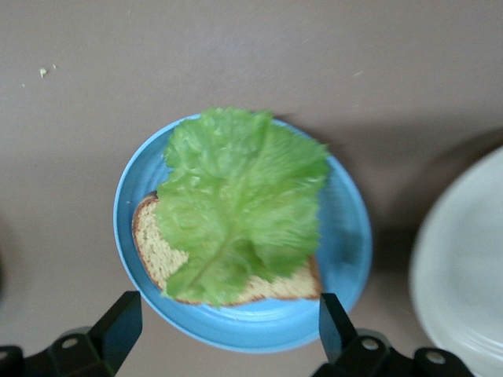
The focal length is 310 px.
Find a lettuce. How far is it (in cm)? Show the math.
Pixel: (240, 196)
Endpoints: (158, 198), (317, 220)
Span in the image = sqrt((317 - 158)**2 + (220 - 198)**2) = 161 px
True span ~ 10.2 cm
Depth = focal length * true span / span in the image = 310 * 10.2 / 161 = 19.6 cm
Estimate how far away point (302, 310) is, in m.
0.234
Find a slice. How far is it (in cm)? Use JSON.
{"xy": [159, 252], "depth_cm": 22.8}
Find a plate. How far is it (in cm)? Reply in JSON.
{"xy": [345, 259], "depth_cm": 21.4}
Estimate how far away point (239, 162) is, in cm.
18.8
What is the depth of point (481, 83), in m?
0.180
